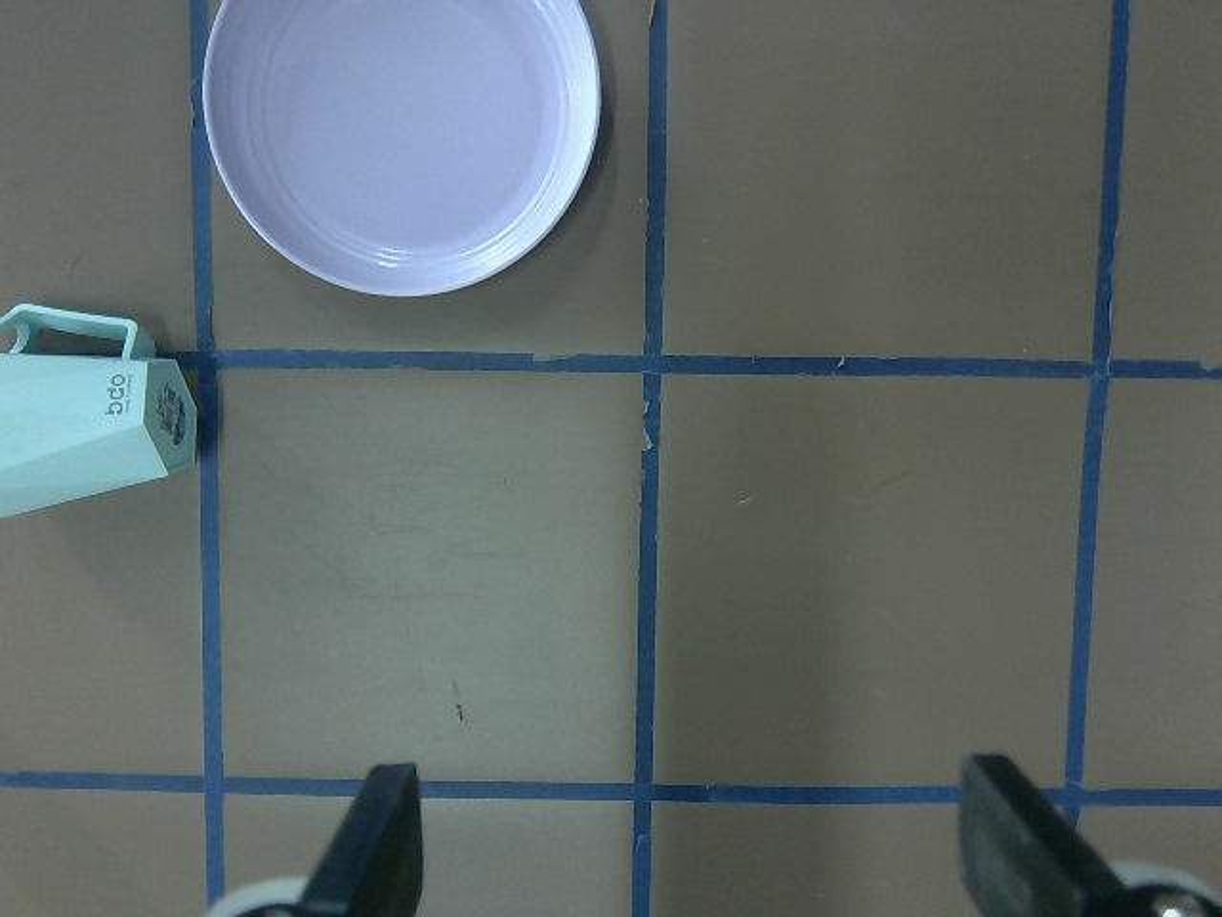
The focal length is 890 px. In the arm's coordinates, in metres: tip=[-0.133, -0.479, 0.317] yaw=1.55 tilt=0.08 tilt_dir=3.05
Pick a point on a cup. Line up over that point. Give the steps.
Cup: pixel (86, 436)
Where the gripper would land: (641, 545)
Error right in the image ≈ -0.262 m
Error up in the image ≈ 0.066 m
Image right, in the arm's axes = (cos(yaw), sin(yaw)) = (cos(1.55), sin(1.55)) = (0.021, 1.000)
Image up, in the arm's axes = (-sin(yaw), cos(yaw)) = (-1.000, 0.021)
Move = error right × image right + error up × image up = -0.262 × (0.021, 1.000) + 0.066 × (-1.000, 0.021) = (-0.072, -0.261) m
New position = tip + move = (-0.133, -0.479) + (-0.072, -0.261) = (-0.205, -0.740) m
Length of the move = √((-0.072)² + (-0.261)²) = 0.271 m
Already lined up (within 0.02 m)? 0.271 ≥ 0.02, so no
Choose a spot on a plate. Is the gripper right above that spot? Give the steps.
Plate: pixel (403, 134)
Where the gripper would land: (641, 545)
Error right in the image ≈ -0.121 m
Error up in the image ≈ 0.222 m
Image right, in the arm's axes = (cos(yaw), sin(yaw)) = (cos(1.55), sin(1.55)) = (0.021, 1.000)
Image up, in the arm's axes = (-sin(yaw), cos(yaw)) = (-1.000, 0.021)
Move = error right × image right + error up × image up = -0.121 × (0.021, 1.000) + 0.222 × (-1.000, 0.021) = (-0.225, -0.116) m
New position = tip + move = (-0.133, -0.479) + (-0.225, -0.116) = (-0.358, -0.595) m
Length of the move = √((-0.225)² + (-0.116)²) = 0.253 m
Lined up (within 0.02 m)? 0.253 ≥ 0.02, so no
